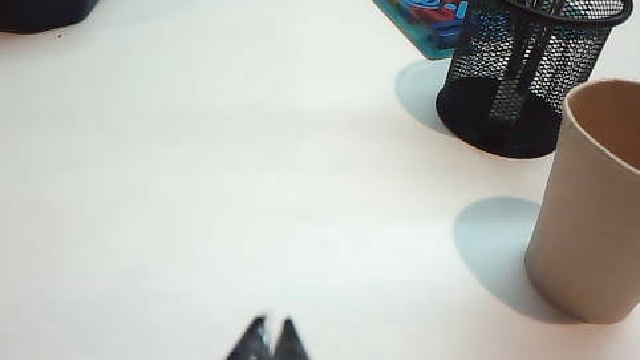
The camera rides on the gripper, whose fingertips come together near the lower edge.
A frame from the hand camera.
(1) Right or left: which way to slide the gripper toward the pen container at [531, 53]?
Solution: I'd say right.
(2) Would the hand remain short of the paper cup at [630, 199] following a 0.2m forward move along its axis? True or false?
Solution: False.
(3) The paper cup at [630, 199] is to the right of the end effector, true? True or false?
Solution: True.
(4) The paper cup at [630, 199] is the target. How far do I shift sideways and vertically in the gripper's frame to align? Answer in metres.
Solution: It's 0.120m to the right and 0.063m down.
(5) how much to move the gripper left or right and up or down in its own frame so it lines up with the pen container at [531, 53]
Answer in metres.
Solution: It's 0.116m to the right and 0.056m down.
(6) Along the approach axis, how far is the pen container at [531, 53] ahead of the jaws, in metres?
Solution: Estimated 0.235m.
